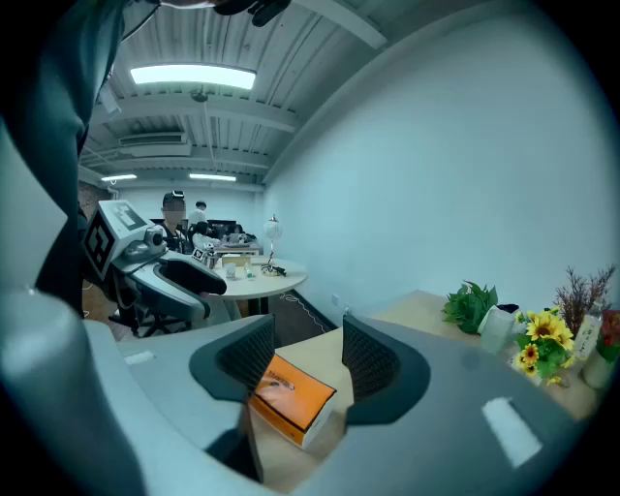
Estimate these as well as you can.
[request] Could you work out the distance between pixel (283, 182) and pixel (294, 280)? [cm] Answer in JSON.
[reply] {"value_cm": 242.1}
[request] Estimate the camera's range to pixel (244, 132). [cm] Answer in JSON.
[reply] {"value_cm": 230.8}
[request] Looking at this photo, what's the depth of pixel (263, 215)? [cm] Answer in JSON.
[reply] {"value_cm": 416.7}
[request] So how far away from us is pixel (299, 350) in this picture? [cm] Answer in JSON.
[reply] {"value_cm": 33.6}
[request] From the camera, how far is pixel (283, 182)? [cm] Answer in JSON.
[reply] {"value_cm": 276.7}
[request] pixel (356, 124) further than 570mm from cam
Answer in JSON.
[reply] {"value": true}
